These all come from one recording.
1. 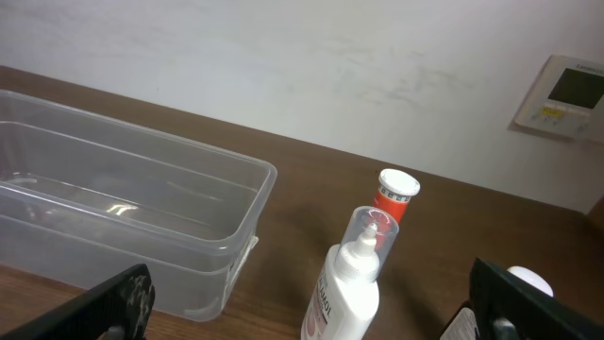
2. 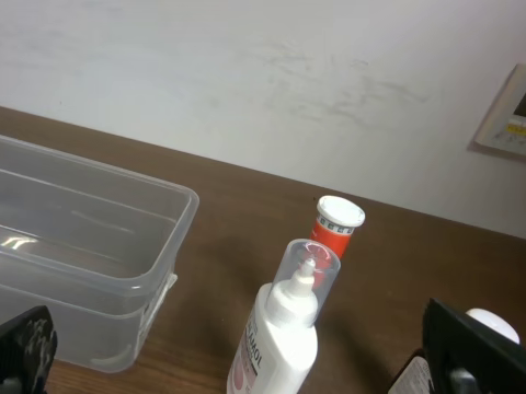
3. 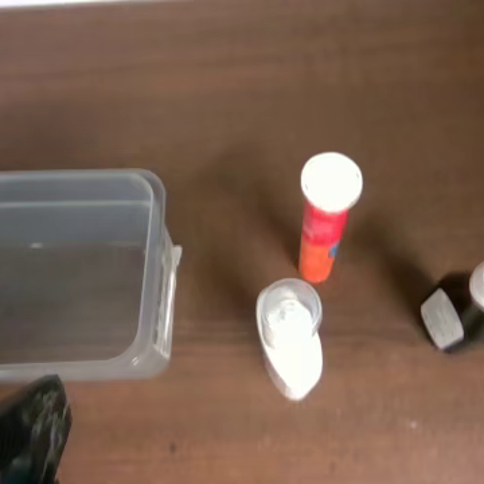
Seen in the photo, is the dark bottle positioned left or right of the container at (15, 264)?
right
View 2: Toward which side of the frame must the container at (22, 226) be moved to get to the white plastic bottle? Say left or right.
right
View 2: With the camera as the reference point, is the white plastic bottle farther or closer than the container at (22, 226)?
closer
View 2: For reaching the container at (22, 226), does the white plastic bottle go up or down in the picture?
up
